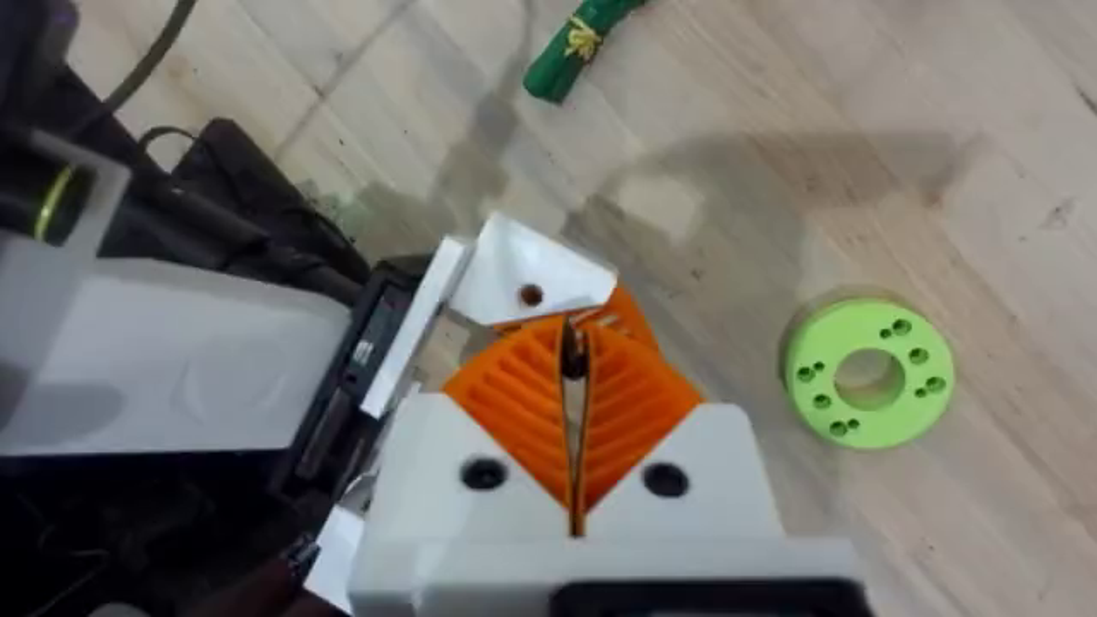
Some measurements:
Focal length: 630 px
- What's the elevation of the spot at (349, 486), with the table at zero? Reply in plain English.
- It's 7.3 in up.
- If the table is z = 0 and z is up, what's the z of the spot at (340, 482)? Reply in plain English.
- It's 7.5 in up.
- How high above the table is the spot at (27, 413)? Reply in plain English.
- It's 11.1 in up.
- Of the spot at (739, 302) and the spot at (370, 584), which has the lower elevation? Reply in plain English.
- It's the spot at (739, 302).
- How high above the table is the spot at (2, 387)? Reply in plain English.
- Its height is 11.3 in.
